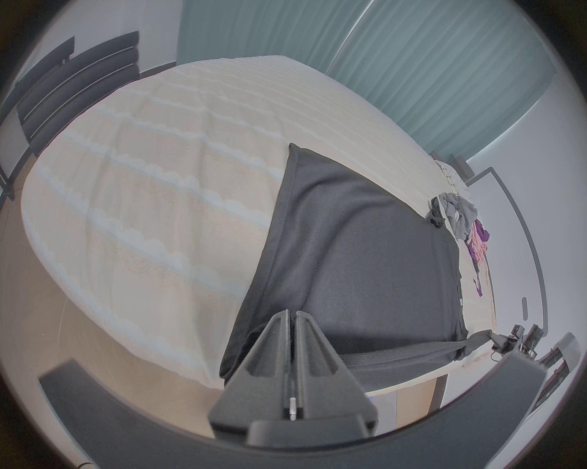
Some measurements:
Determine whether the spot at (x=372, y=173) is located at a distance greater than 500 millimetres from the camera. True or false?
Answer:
False
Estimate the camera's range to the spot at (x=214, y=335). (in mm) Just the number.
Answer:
114
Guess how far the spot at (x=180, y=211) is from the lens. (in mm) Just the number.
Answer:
139
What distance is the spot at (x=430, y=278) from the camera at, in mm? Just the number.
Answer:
264
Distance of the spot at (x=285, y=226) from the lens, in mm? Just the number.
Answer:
176
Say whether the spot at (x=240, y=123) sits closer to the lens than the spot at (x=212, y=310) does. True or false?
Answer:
False
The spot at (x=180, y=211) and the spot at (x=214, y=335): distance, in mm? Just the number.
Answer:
121
